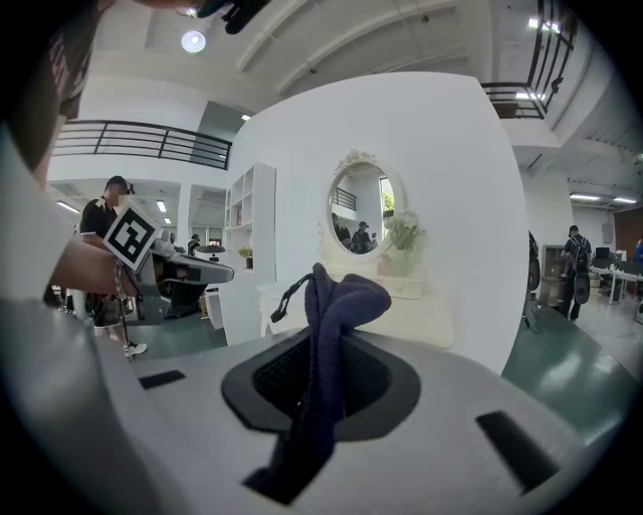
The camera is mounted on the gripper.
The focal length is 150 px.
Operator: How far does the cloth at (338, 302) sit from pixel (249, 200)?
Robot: approximately 1759 mm
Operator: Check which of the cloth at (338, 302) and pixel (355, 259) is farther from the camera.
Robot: pixel (355, 259)
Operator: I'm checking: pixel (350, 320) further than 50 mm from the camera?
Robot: yes
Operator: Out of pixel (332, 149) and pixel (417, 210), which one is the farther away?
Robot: pixel (332, 149)
